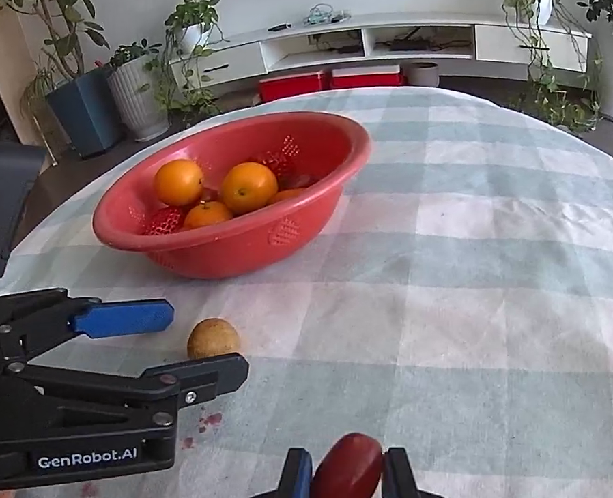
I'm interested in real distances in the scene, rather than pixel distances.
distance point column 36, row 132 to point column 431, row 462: 3.3 m.
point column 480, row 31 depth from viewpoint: 1.6 m.
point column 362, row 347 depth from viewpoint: 0.2 m.
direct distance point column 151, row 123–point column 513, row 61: 1.9 m.
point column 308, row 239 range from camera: 0.3 m.
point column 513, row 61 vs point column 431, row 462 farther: Point column 513, row 61.
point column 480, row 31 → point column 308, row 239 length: 1.8 m.
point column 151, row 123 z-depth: 2.3 m.
